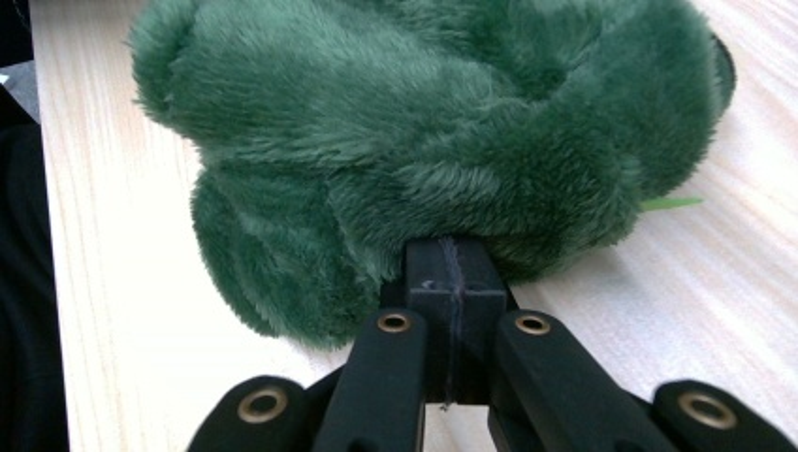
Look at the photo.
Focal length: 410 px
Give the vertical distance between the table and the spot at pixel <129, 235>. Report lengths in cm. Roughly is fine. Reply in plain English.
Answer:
It's 0 cm up.
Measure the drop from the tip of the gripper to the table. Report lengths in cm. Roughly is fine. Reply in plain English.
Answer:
I'd estimate 2 cm.
